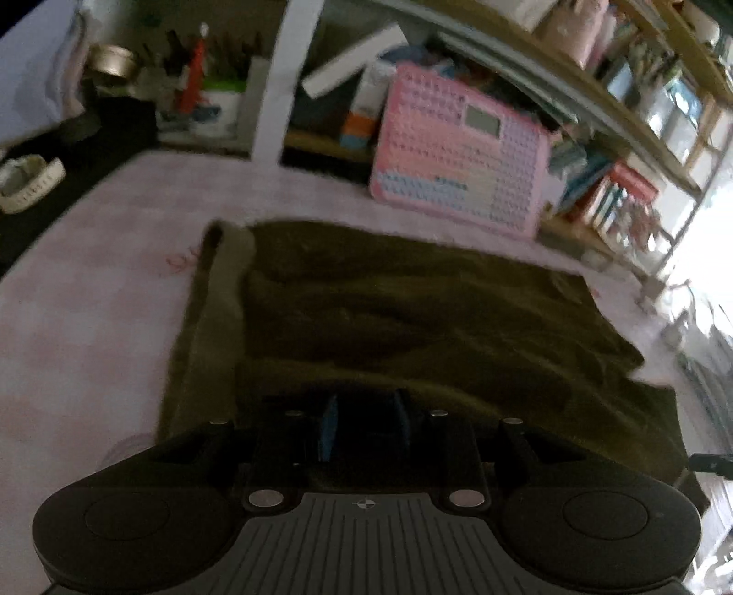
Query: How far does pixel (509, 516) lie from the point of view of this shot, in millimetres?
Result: 51 mm.
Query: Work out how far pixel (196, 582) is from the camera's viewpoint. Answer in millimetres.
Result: 35 mm.
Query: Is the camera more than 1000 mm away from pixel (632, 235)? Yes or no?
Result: No.
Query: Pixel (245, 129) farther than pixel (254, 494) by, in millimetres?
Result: 406 mm.
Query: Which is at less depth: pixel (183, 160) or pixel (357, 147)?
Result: Pixel (183, 160).
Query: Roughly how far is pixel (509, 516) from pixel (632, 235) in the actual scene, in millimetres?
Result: 871 mm.
